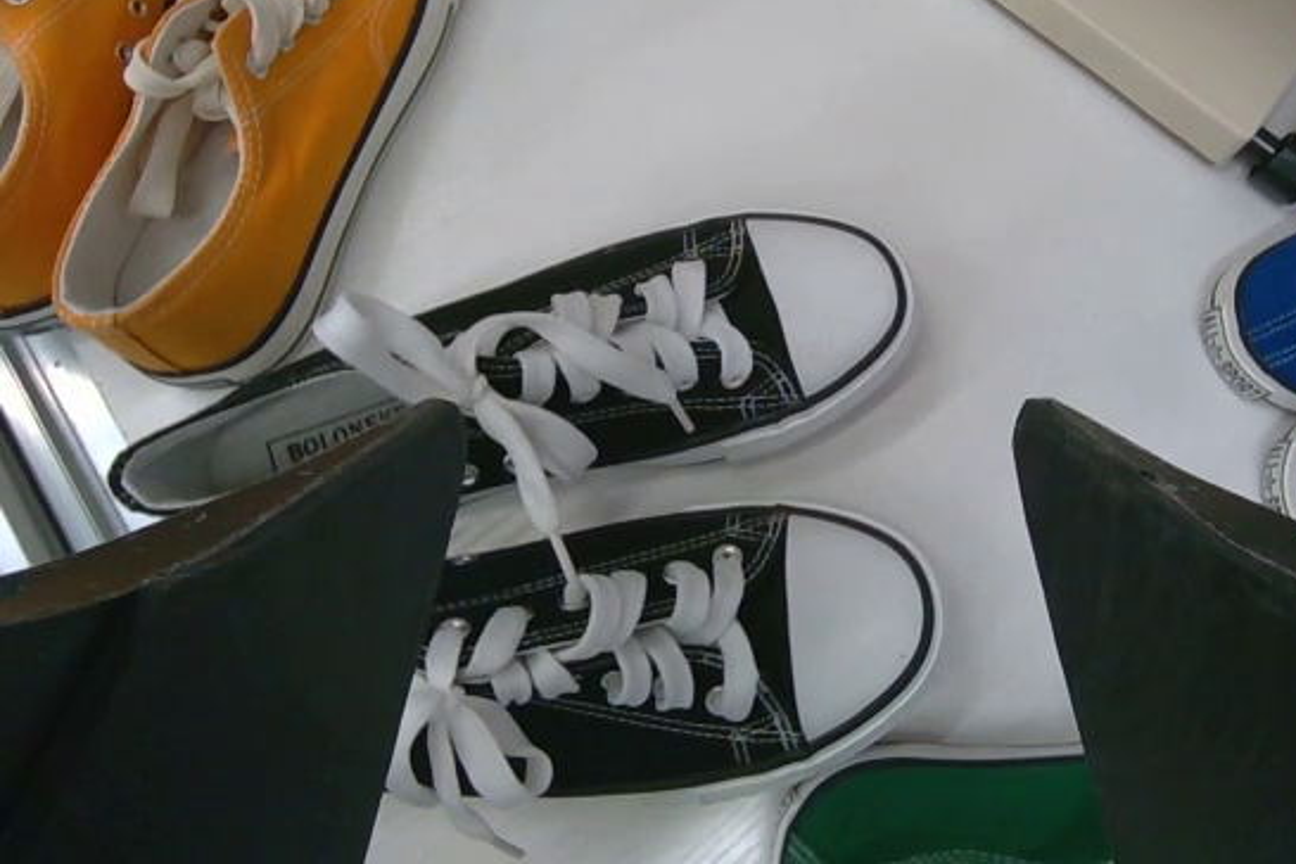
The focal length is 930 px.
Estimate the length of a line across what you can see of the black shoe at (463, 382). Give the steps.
Physical size: about 23.5 cm
Edges: (156, 434), (912, 307)
Apparent size = sqrt((912 - 156)^2 + (434 - 307)^2) = 767 px
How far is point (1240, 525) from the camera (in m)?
0.09
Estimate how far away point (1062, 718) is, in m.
0.33
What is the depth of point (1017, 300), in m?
0.38
